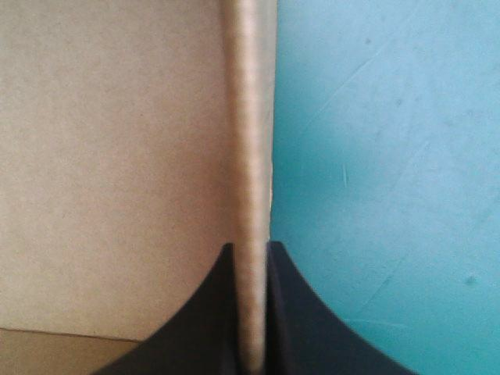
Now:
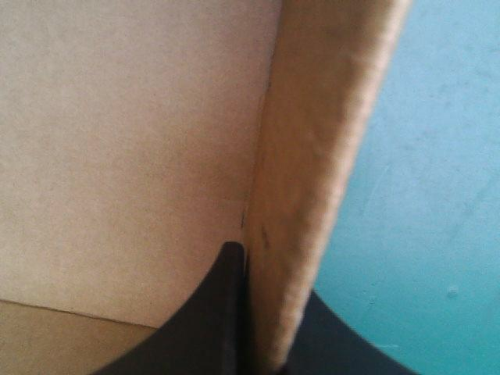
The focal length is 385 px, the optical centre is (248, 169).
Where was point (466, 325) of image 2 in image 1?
[480, 315]
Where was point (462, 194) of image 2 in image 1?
[497, 179]
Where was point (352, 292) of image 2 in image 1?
[368, 268]
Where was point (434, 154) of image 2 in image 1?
[475, 133]
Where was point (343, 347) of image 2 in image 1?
on the gripper
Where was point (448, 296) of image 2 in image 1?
[466, 284]
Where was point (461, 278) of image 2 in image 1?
[482, 266]
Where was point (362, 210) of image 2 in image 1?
[390, 184]
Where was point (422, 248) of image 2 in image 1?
[446, 231]
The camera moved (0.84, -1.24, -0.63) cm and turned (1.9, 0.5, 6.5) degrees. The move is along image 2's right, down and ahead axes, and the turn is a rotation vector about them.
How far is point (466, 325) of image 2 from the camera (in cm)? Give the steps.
Match in image 1: (480, 315)
Lens distortion: small
With the camera's turn undone = (480, 315) rotated by (-1.9, -0.5, -6.5) degrees = (494, 302)
Disparity in x = 494 − 466 = 28 px
Pixels from centre = 494 − 248 = 246 px
Depth = (focal length × move right − pixels from centre × move ahead) / disparity = (385 × 0.84 − 246 × (-0.63)) / 28 = (323.4 − (-154.98)) / 28 = 478.38 / 28 = 17.1 cm
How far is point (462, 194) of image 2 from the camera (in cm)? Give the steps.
Match in image 1: (497, 179)
Lens distortion: small
With the camera's turn undone = (497, 179) rotated by (-1.9, -0.5, -6.5) degrees = (493, 164)
Disparity in x = 493 − 462 = 31 px
Pixels from centre = 493 − 248 = 245 px
Depth = (focal length × move right − pixels from centre × move ahead) / disparity = (385 × 0.84 − 245 × (-0.63)) / 31 = (323.4 − (-154.35)) / 31 = 477.75 / 31 = 15.4 cm
